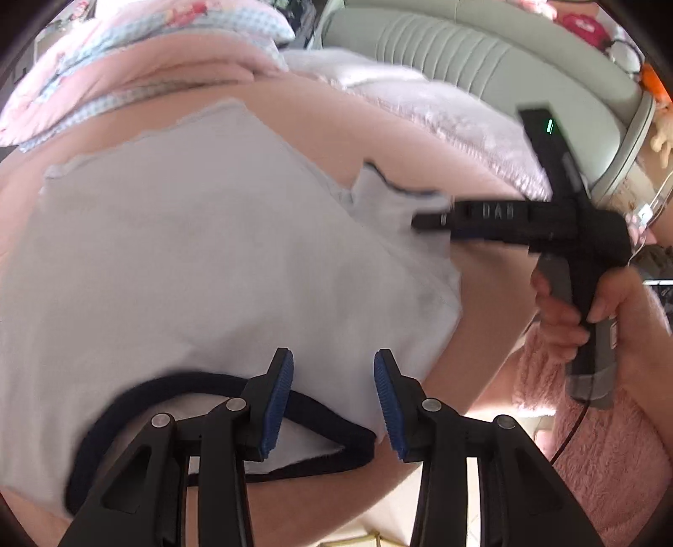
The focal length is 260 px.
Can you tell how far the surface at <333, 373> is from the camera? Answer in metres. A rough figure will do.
0.13 metres
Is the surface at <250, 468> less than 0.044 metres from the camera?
no
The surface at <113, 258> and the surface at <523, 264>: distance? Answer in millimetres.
398 millimetres
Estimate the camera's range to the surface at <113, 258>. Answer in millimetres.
152 millimetres
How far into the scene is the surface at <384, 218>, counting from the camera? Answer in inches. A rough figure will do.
8 inches
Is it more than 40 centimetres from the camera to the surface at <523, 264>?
no
